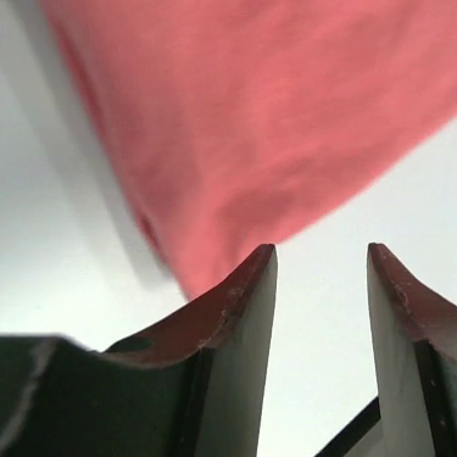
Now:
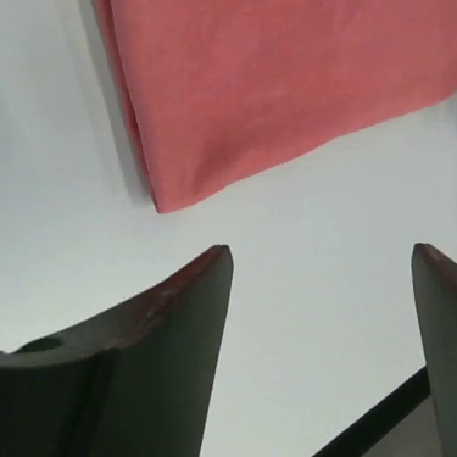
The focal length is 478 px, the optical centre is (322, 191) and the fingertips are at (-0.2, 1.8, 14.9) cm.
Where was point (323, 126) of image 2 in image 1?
[367, 166]
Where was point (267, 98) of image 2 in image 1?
[301, 153]
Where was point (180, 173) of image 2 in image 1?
[207, 257]
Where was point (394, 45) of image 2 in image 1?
[449, 49]
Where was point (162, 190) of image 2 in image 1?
[188, 277]
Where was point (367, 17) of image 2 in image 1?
[419, 27]
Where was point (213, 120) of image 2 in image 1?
[238, 192]
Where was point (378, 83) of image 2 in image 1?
[428, 98]
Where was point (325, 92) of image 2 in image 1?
[369, 129]
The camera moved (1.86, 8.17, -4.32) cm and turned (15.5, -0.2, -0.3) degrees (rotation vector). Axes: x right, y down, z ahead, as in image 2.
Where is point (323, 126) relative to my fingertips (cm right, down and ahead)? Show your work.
In image 1: (367, 166)
Lens distortion: small
Without the rotation = (367, 166) rotated by (-15.5, 0.2, 0.3) degrees = (370, 297)
Disparity in y = 297 − 126 = 171 px
Pixels from centre = 297 − 191 = 106 px
Depth = (focal length × move down − pixels from centre × move ahead) ÷ disparity = (478 × 8.17 − 106 × (-4.32)) ÷ 171 = (3905.26 − (-457.92)) ÷ 171 = 4363.18 ÷ 171 = 25.5 cm
Right of the camera = (x − centre x) × depth ÷ focal length = (323 − 322) × 25.5 ÷ 478 = 0.1 cm
Down from the camera = (y − centre y) × depth ÷ focal length = (126 − 191) × 25.5 ÷ 478 = -3.5 cm
Offset = (right, down, depth) − fingertips = (0.1, -3.5, 25.5) − (-0.2, 1.8, 14.9) = (0.3, -5.3, 10.6) cm
Between the fingers? no
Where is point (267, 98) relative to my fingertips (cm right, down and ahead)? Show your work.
In image 1: (301, 153)
Lens distortion: small
Without the rotation = (301, 153) rotated by (-15.5, 0.2, 0.3) degrees = (302, 283)
Disparity in y = 283 − 98 = 185 px
Pixels from centre = 283 − 191 = 92 px
Depth = (focal length × move down − pixels from centre × move ahead) ÷ disparity = (478 × 8.17 − 92 × (-4.32)) ÷ 185 = (3905.26 − (-397.44)) ÷ 185 = 4302.7 ÷ 185 = 23.3 cm
Right of the camera = (x − centre x) × depth ÷ focal length = (267 − 322) × 23.3 ÷ 478 = -2.7 cm
Down from the camera = (y − centre y) × depth ÷ focal length = (98 − 191) × 23.3 ÷ 478 = -4.5 cm
Offset = (right, down, depth) − fingertips = (-2.7, -4.5, 23.3) − (-0.2, 1.8, 14.9) = (-2.5, -6.3, 8.4) cm
Between the fingers? no
